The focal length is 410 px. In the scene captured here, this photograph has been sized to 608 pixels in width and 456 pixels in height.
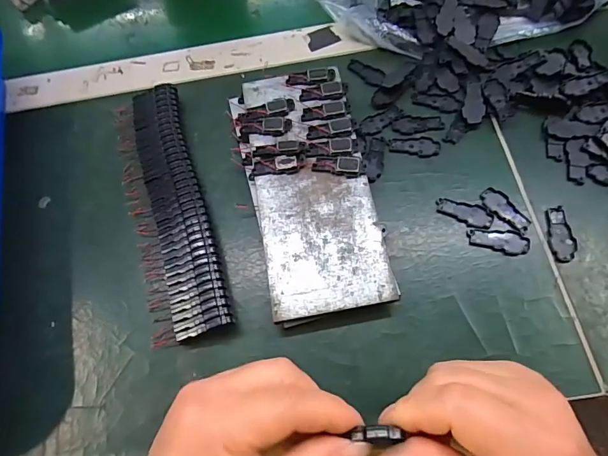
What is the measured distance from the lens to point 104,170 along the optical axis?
33.4cm

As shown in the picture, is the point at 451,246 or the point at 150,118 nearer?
the point at 451,246

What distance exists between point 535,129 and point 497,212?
8.0cm

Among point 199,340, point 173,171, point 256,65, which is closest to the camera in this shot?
point 199,340

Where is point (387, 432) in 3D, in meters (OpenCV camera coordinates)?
(0.036, 0.089, 0.177)

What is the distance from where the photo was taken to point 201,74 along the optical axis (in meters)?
0.36

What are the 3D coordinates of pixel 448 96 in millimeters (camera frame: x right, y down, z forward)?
(118, -107, 331)

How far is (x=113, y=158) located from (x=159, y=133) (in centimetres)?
4.8

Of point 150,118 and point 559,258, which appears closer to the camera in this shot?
point 559,258

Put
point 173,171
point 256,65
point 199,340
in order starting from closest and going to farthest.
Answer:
point 199,340 → point 173,171 → point 256,65

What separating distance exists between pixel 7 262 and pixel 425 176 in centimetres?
32.1

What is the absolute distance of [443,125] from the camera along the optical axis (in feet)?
1.05

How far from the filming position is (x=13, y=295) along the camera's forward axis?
11.58 inches

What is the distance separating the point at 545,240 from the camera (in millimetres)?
276

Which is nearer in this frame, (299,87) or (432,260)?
(432,260)

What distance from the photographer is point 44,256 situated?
0.30 metres

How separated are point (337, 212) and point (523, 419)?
16.2 cm

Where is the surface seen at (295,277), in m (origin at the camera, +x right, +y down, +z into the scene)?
(-0.006, 0.033, 0.266)

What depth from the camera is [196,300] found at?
26.8cm

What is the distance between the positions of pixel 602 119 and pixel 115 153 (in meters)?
0.38

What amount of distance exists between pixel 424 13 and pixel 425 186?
162mm

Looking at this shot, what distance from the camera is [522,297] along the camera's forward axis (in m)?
0.26

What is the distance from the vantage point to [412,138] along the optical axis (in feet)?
1.04
